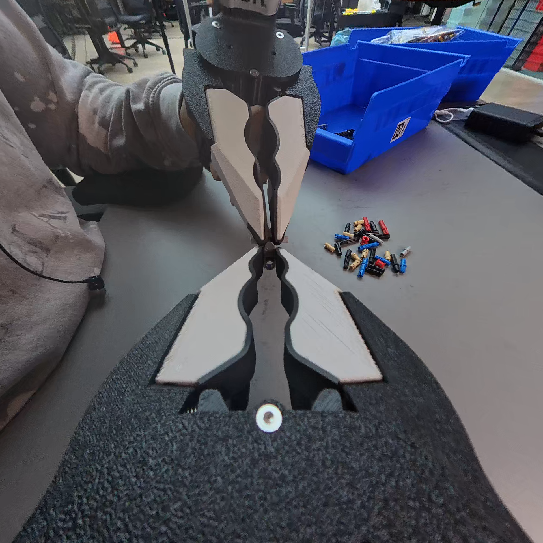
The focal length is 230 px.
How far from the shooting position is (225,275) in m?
0.107

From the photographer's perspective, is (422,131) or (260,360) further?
(422,131)

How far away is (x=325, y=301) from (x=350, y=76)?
0.601 m

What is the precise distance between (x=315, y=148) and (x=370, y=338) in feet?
1.092

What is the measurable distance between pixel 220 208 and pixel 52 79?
21.9cm

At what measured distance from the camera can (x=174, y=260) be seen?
9.49 inches

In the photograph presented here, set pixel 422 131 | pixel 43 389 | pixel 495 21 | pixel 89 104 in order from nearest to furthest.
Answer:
1. pixel 43 389
2. pixel 89 104
3. pixel 422 131
4. pixel 495 21

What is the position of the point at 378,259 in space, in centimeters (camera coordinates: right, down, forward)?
(11.0, -1.2, 23.4)

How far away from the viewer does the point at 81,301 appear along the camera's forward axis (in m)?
0.197

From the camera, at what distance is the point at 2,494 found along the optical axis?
0.430 ft

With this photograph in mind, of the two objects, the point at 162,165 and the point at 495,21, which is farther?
the point at 495,21

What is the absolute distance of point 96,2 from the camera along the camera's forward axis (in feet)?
9.269

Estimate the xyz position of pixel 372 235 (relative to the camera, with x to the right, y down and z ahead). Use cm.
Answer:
(11.3, -4.1, 25.4)

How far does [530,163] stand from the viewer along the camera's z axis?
0.357 meters

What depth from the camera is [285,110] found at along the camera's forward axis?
151mm

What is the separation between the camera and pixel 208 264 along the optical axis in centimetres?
23.7

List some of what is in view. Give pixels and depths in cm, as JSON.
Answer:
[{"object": "black box", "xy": [504, 120], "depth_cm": 40.2}]

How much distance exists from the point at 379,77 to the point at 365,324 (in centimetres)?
58.9
